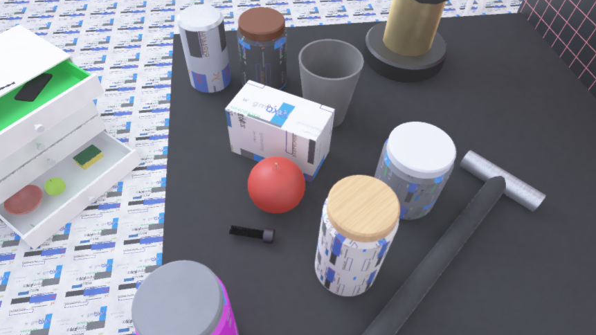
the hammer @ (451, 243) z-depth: 48 cm
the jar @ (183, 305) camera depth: 32 cm
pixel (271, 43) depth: 59 cm
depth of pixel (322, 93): 56 cm
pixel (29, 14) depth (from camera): 236 cm
